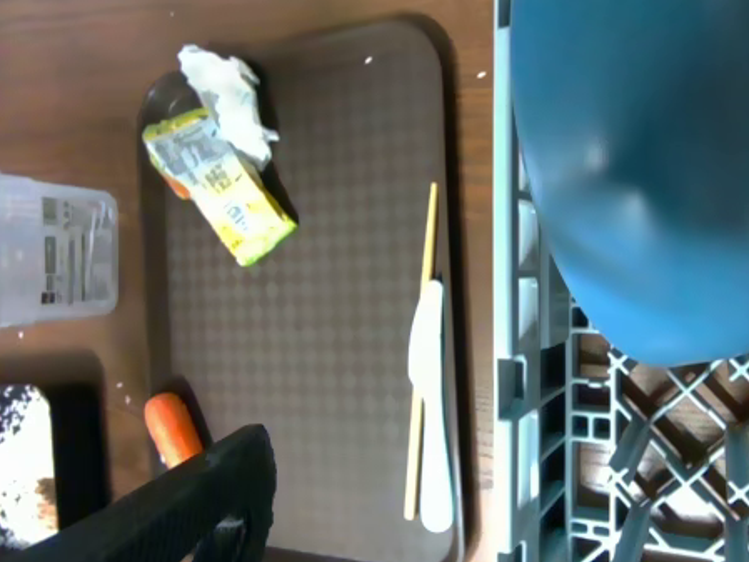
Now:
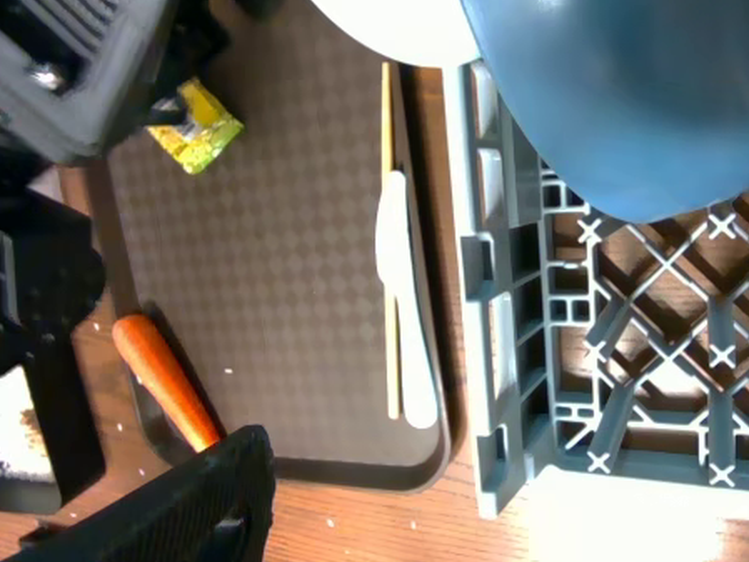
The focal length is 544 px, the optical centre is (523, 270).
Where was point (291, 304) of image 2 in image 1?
[320, 395]
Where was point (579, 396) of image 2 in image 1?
[596, 512]
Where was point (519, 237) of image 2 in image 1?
[548, 356]
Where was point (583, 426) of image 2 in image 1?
[598, 544]
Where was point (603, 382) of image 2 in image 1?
[619, 501]
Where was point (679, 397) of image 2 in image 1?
[695, 522]
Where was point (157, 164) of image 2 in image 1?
[212, 253]
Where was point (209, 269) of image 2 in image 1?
[245, 354]
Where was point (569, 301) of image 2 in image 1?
[591, 417]
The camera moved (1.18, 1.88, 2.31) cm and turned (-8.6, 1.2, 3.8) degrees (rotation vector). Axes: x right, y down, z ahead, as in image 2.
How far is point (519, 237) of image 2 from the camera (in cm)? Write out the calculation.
Match in image 1: (548, 356)
Lens distortion: small
Without the rotation = (548, 356) rotated by (8.6, -1.2, -3.8) degrees = (539, 272)
Parallax in y = 272 - 237 = 35 px
Pixels from centre = 272 - 270 = 2 px
Depth = (focal length * move down - pixels from centre * move ahead) / parallax = (544 * 1.88 - 2 * 2.31) / 35 = (1022.72 - 4.62) / 35 = 1018.1 / 35 = 29.1 cm
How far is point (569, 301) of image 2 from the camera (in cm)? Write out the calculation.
Match in image 1: (591, 417)
Lens distortion: small
Without the rotation = (591, 417) rotated by (8.6, -1.2, -3.8) degrees = (584, 328)
Parallax in y = 328 - 301 = 27 px
Pixels from centre = 328 - 270 = 58 px
Depth = (focal length * move down - pixels from centre * move ahead) / parallax = (544 * 1.88 - 58 * 2.31) / 27 = (1022.72 - 133.98) / 27 = 888.74 / 27 = 32.9 cm
